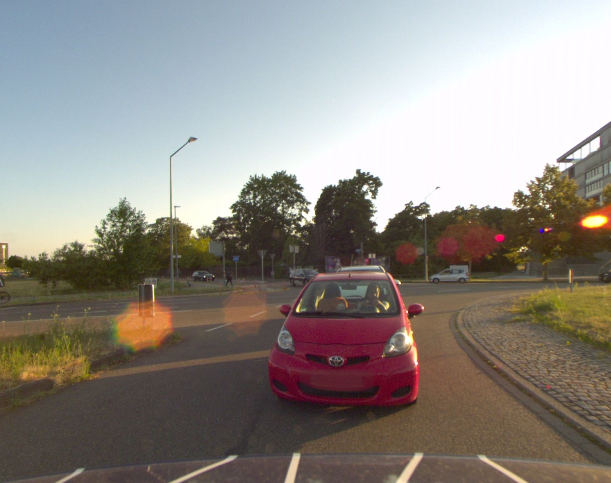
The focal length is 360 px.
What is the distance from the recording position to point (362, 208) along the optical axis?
167 ft

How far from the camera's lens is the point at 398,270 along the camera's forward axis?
56992mm

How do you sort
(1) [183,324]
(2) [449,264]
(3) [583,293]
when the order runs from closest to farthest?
(1) [183,324], (3) [583,293], (2) [449,264]

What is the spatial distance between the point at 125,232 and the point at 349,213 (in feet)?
94.3

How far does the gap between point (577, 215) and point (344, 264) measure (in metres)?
27.6

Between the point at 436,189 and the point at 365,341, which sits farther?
the point at 436,189

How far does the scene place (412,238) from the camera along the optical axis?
61.2m

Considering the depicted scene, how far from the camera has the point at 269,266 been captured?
59.4 metres

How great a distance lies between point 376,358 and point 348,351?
292 mm

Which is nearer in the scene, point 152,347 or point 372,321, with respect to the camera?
point 372,321

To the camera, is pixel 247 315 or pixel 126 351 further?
pixel 247 315

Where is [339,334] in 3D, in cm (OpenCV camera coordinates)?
(37, 104, 394)

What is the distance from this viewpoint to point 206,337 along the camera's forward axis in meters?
8.68

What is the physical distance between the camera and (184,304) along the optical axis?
17956 millimetres

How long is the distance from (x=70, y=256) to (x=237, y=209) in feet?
150

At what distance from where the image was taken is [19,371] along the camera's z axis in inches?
206

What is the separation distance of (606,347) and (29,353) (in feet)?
33.2

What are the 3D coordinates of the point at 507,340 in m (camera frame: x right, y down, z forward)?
(4.10, 2.02, 7.29)

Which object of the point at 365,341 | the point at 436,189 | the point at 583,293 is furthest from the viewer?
the point at 436,189

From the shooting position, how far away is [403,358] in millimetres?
3634

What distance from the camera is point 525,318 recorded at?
32.3ft

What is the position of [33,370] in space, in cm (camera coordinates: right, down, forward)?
(-416, 197, 526)

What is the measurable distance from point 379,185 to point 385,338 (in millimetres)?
49639
